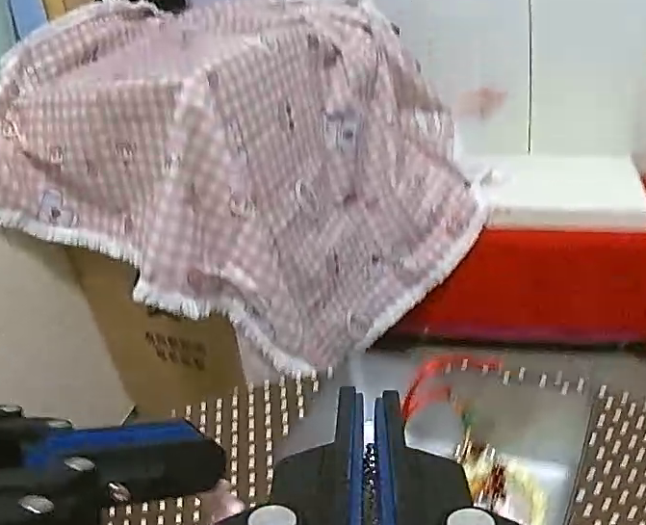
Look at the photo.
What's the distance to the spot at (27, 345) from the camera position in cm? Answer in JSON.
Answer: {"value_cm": 102.0}
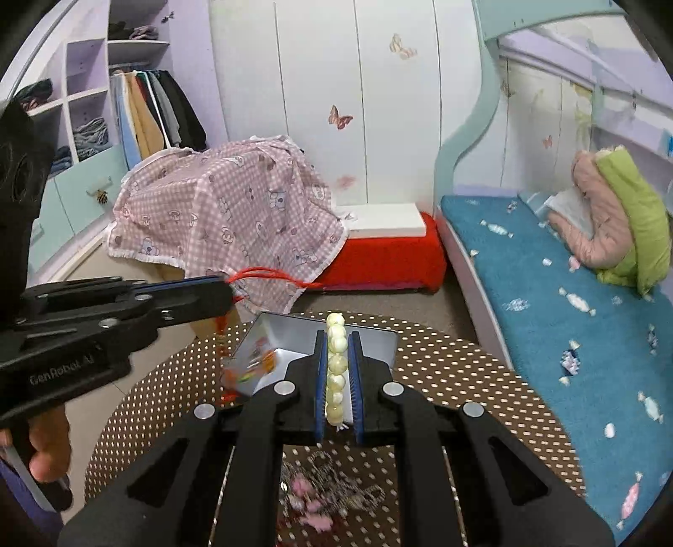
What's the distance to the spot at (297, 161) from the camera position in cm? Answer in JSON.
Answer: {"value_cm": 103.4}
